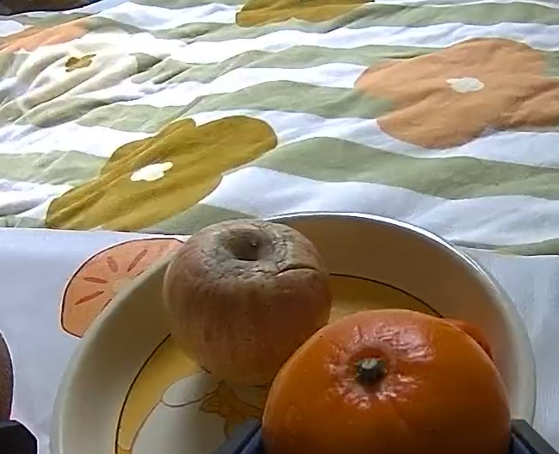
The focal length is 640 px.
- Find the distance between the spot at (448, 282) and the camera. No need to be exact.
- Close to 28 cm.
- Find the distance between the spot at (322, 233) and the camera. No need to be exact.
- Close to 32 cm.
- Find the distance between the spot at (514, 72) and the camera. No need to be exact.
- Close to 81 cm.
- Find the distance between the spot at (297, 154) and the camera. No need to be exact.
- Close to 74 cm.
